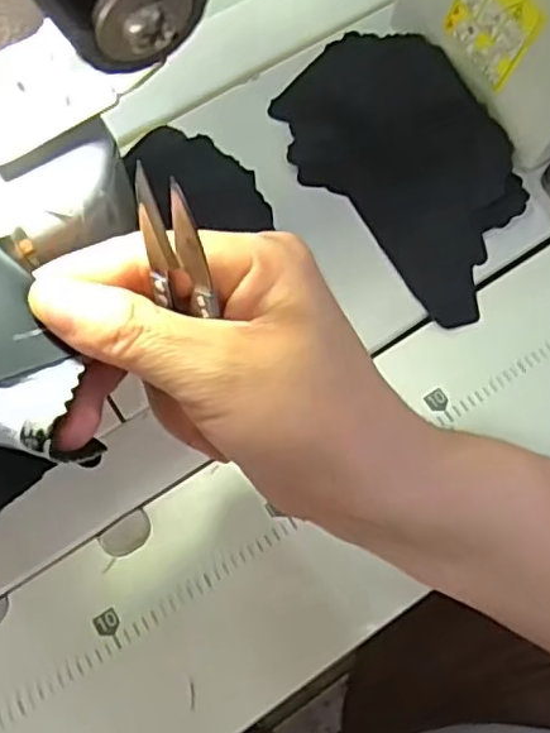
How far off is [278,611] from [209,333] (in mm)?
199

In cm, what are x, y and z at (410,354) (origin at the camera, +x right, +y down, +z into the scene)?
(7.4, -0.7, 39.7)

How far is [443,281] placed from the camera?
0.404 meters

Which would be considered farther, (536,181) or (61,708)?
(536,181)

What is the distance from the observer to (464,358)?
0.396 m

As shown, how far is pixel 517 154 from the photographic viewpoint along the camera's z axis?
15.95 inches

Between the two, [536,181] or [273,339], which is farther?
[536,181]

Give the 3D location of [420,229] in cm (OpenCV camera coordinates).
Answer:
(8.2, -7.7, 40.4)

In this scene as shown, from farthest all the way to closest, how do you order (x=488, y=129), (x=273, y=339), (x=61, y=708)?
(x=488, y=129) → (x=61, y=708) → (x=273, y=339)

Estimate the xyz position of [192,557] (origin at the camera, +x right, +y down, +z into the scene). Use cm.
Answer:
(-4.0, 9.4, 36.4)

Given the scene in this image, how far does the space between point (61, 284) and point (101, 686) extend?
22.2cm

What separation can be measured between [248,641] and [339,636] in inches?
1.71

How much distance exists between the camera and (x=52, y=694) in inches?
13.67

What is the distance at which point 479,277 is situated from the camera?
408mm

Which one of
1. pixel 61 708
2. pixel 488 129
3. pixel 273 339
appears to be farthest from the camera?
pixel 488 129

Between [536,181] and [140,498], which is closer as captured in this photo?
[140,498]

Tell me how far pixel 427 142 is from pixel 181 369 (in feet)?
0.841

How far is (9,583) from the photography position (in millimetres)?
362

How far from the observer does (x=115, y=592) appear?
14.14 inches

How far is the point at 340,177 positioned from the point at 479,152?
0.078 m

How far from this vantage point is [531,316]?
0.404 m

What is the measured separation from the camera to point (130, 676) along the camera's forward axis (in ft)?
1.141

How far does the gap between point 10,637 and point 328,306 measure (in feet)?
0.813
